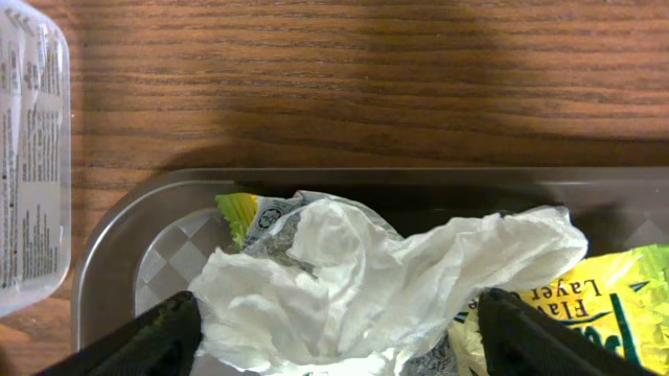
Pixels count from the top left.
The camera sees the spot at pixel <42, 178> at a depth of 12 cm.
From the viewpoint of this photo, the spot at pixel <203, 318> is 9 cm away.
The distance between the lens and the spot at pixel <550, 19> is 13 cm.
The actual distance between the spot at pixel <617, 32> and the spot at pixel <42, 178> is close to 21 cm.
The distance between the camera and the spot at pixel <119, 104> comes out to 13 cm.
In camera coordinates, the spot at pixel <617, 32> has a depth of 12 cm.
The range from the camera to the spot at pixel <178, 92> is 13 cm.
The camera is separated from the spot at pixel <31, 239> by 11 cm.
